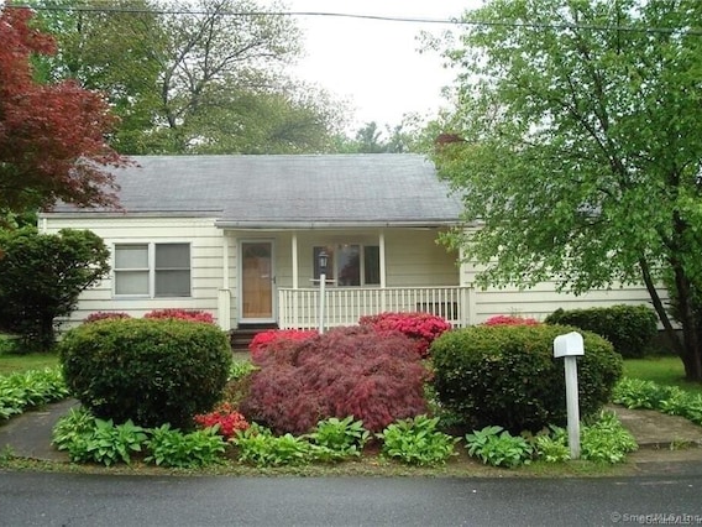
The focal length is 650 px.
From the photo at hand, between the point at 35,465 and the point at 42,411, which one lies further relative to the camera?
the point at 42,411

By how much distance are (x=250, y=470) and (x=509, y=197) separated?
5.83 m

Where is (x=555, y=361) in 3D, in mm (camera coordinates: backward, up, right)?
(-6160, -935, 1945)

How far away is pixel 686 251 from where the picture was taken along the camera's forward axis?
8692mm

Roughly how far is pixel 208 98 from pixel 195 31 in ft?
11.1

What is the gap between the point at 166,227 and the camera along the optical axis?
1434 centimetres

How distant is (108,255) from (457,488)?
1019 centimetres

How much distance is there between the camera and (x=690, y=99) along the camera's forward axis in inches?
311

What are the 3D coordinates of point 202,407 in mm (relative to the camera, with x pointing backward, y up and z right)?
(-6283, -1405, -1453)

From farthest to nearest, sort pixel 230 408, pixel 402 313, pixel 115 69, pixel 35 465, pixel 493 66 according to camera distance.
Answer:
pixel 115 69 → pixel 402 313 → pixel 493 66 → pixel 230 408 → pixel 35 465

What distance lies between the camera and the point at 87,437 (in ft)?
19.2

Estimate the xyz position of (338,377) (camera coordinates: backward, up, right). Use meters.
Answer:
(-6.95, -1.23, -0.14)

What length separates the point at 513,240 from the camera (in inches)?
378

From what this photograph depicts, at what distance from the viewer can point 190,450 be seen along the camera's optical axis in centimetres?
571

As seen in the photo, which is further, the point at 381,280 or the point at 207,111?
the point at 207,111

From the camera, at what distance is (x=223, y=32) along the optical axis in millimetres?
32034

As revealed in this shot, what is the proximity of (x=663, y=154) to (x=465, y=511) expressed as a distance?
6.03 meters

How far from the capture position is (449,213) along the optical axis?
46.5 feet

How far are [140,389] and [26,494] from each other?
129 centimetres

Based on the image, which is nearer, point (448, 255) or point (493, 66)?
point (493, 66)

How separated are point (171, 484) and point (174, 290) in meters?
9.69

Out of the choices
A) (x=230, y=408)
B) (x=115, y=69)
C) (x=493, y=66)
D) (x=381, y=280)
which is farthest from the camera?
(x=115, y=69)

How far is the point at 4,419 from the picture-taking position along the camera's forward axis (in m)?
6.87
